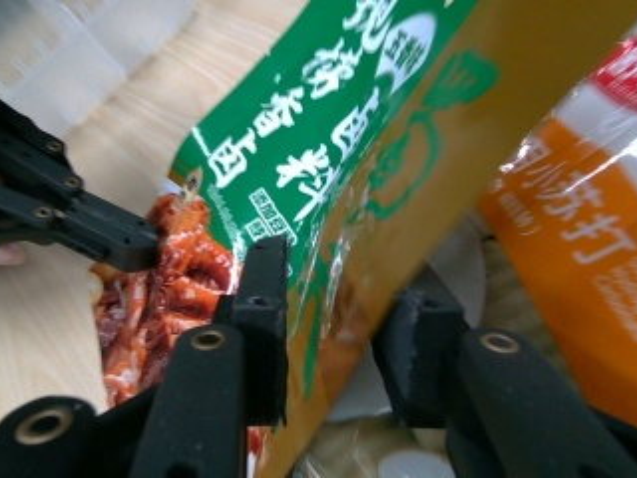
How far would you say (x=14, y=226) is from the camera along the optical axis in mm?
168

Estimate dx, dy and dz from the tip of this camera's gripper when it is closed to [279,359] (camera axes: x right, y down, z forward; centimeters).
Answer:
(-0.7, 1.5, -3.7)

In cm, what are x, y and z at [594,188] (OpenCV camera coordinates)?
(7.7, -1.4, 12.7)

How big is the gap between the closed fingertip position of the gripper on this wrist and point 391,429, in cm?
5.6

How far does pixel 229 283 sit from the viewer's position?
6.92 inches

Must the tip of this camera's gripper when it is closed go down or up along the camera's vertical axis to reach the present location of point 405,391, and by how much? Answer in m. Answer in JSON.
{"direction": "down", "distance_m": 0.021}

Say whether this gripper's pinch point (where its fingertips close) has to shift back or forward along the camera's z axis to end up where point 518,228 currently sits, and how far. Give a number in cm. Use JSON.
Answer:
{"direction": "forward", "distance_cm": 2.0}

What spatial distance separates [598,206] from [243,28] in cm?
26.5

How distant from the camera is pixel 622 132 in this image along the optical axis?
0.431 ft

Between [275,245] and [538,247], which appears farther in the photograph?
[538,247]

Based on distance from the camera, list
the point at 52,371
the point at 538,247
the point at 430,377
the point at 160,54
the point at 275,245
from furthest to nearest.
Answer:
the point at 160,54 → the point at 52,371 → the point at 538,247 → the point at 275,245 → the point at 430,377

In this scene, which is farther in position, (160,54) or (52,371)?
(160,54)

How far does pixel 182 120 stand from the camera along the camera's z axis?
0.278 metres

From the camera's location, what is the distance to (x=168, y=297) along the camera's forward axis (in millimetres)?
179

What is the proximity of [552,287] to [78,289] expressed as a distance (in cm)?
23.1

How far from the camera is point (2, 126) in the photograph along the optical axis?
0.192m

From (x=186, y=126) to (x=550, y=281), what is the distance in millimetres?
229

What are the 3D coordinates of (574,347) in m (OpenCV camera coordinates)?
(0.064, 0.027, 0.113)

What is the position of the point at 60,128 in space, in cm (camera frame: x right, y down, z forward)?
(-18.8, -8.1, 30.1)

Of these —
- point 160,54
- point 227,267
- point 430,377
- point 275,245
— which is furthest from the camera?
point 160,54

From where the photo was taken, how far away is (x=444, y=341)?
0.249 feet

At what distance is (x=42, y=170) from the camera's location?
0.186 meters

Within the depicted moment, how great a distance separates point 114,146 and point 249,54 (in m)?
0.112

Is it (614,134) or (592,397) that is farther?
(614,134)

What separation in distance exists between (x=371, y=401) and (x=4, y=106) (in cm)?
21.0

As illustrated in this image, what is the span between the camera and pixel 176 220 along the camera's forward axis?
0.640 ft
